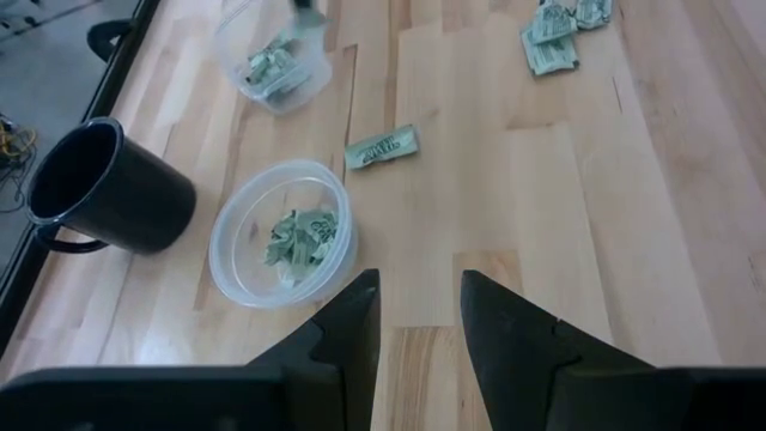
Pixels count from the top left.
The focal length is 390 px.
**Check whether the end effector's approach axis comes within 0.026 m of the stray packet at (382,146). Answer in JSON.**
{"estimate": true}

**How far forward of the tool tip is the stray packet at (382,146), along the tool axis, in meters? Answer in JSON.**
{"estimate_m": 0.222}

